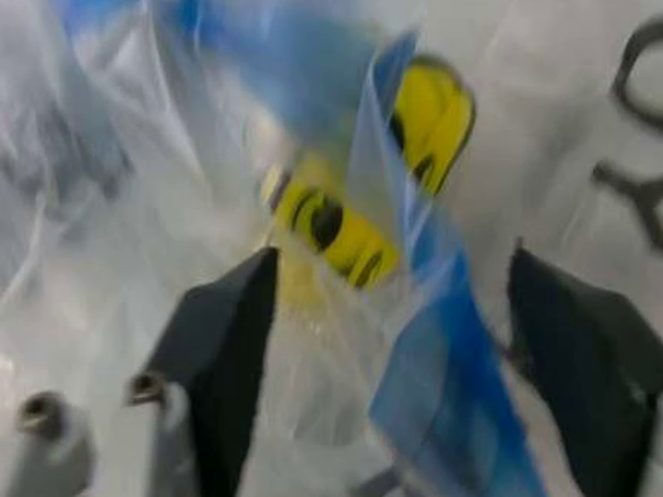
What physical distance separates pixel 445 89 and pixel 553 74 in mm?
55

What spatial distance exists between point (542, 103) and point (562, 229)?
46 mm

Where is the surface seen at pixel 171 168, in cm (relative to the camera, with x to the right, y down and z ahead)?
(-5.8, -2.2, 17.9)

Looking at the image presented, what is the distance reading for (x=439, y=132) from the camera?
0.658ft

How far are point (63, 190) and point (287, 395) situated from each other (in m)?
0.099

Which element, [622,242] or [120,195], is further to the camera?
[622,242]

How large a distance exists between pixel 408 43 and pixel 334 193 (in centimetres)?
5.4

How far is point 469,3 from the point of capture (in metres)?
0.200

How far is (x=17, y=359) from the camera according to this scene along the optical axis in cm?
15.7

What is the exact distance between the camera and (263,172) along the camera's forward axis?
0.618 feet

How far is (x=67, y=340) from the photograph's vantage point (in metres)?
0.164

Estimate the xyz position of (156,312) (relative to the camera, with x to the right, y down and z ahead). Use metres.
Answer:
(-0.063, 0.018, 0.176)

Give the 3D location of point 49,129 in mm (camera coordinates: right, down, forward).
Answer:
(-93, -29, 162)

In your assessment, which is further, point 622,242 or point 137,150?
point 622,242

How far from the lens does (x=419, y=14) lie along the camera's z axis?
19.5 cm

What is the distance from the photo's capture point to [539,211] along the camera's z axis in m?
0.222

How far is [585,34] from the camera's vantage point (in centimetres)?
21.6

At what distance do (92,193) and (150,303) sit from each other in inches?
1.34

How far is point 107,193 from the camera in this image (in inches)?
6.74
